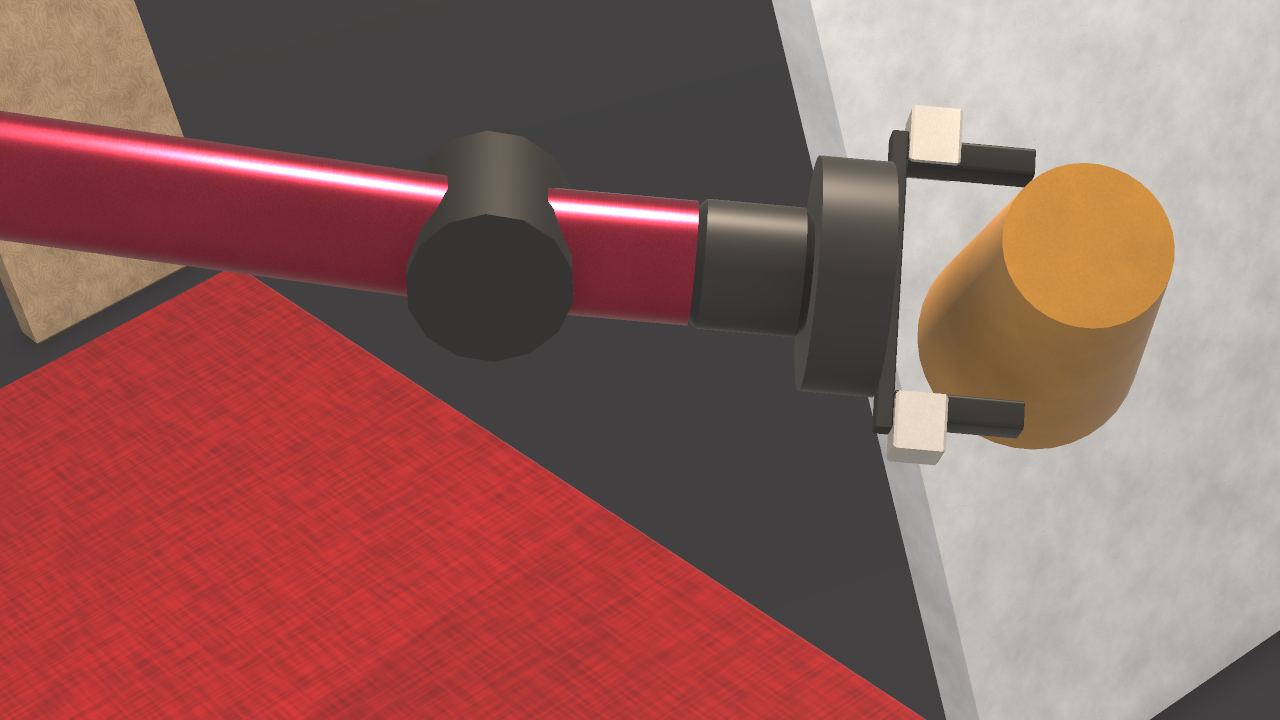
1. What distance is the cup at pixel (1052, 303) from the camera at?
0.97 m
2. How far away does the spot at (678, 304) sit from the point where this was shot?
1.02 m
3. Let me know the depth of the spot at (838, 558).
3.07 m
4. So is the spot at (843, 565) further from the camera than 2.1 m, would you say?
Yes
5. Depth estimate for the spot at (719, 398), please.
3.38 m
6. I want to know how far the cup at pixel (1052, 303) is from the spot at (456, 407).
2.56 m
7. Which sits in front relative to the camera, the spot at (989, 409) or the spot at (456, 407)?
The spot at (989, 409)
